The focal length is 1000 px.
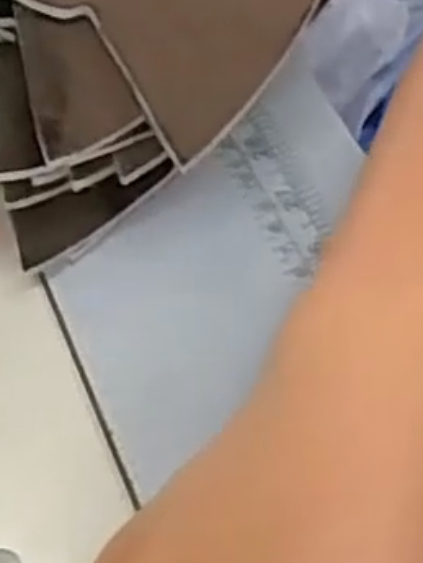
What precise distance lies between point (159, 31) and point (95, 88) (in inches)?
1.17

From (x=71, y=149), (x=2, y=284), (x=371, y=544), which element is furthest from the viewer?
(x=2, y=284)

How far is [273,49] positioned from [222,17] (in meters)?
0.02

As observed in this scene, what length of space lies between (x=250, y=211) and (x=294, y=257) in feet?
0.08

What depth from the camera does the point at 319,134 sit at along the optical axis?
37.8 cm

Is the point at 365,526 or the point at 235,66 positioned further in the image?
the point at 235,66

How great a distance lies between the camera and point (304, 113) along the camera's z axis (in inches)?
15.08

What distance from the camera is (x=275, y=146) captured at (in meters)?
0.37

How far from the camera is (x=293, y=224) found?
358 millimetres

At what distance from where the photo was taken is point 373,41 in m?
0.58

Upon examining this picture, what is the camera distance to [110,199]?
1.138 feet

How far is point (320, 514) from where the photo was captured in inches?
9.88

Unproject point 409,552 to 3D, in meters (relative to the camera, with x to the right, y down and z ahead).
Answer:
(0.049, 0.066, 0.254)

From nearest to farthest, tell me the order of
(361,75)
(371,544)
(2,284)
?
(371,544)
(2,284)
(361,75)

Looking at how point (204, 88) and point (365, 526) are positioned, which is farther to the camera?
point (204, 88)

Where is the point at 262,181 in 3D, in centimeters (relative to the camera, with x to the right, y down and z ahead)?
(1.9, -3.7, 36.8)

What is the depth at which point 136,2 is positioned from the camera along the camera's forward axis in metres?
0.33

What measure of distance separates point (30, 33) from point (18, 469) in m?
0.14

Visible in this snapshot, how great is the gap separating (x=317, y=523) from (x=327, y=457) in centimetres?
1.6

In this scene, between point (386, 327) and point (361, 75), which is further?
point (361, 75)

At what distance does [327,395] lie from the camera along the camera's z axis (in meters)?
0.26

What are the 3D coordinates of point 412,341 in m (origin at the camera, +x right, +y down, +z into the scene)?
(0.053, 0.016, 0.267)

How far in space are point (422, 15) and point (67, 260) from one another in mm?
353
